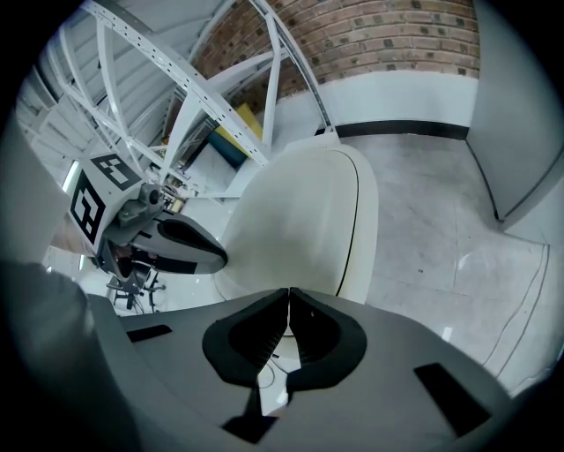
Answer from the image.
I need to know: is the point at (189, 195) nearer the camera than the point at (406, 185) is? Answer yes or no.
No.
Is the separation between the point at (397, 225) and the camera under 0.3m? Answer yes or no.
No.
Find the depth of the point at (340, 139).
I'd say 0.780m.
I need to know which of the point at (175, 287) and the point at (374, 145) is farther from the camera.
The point at (175, 287) is deeper.
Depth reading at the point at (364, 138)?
The camera is 0.680m from the point at (364, 138).
